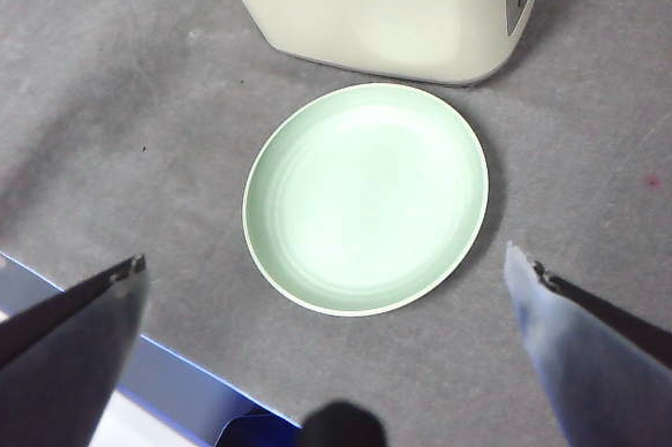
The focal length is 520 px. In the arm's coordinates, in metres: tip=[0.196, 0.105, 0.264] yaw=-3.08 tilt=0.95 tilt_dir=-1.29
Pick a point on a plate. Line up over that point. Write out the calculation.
Plate: pixel (364, 196)
Going straight down, the gripper lands at: (436, 403)
Offset right in the picture ≈ -0.043 m
Offset up in the picture ≈ 0.154 m
Picture right, in the arm's axes = (cos(yaw), sin(yaw)) = (cos(-3.08), sin(-3.08)) = (-0.998, -0.062)
Picture up, in the arm's axes = (-sin(yaw), cos(yaw)) = (0.062, -0.998)
Move = offset right × picture right + offset up × picture up = -0.043 × (-0.998, -0.062) + 0.154 × (0.062, -0.998) = (0.052, -0.151) m
New position = tip + move = (0.196, 0.105) + (0.052, -0.151) = (0.248, -0.046) m
Distance to move = √(0.052² + (-0.151)²) = 0.160 m
Lined up already (within 0.02 m)? 0.160 ≥ 0.02, so no
